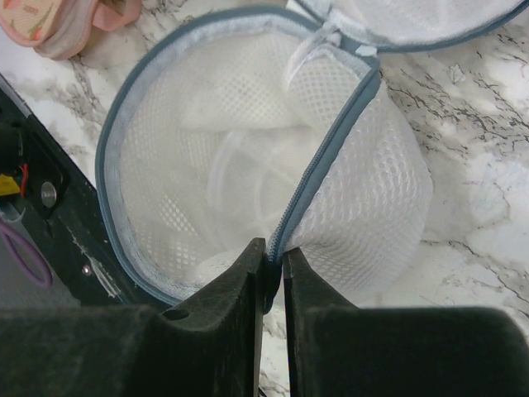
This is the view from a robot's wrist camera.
Sighting down the gripper, is the laundry bag at 259,146 within 5 centimetres of that line?
yep

how far ahead along the gripper direction is the laundry bag at 259,146
Tell me briefly.
The axial distance from the jaws to the laundry bag at 259,146 is 9.1 centimetres.

